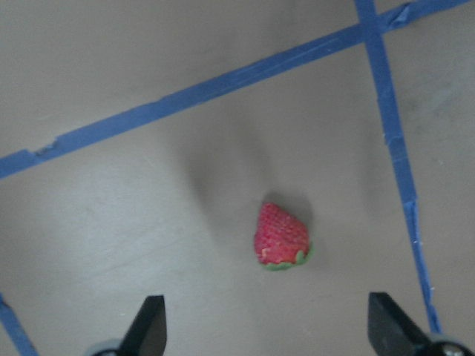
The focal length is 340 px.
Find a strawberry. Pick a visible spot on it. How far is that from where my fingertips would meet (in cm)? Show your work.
Where the fingertips would meet: pixel (264, 303), depth ≈ 16.0 cm
Strawberry: pixel (283, 248), depth ≈ 17.4 cm
Ahead = object depth - fingertip depth = 17.4 - 16.0 = 1.4 cm
Right of the fingertips ≈ 1.0 cm
Down from the fingertips ≈ -2.3 cm
Straight-line distance = √(ahead² + right² + down²) = √(1.4² + 1.0² + (-2.3)²) = 2.9 cm
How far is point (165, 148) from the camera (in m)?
0.19
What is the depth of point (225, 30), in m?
0.18
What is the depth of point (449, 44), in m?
0.19
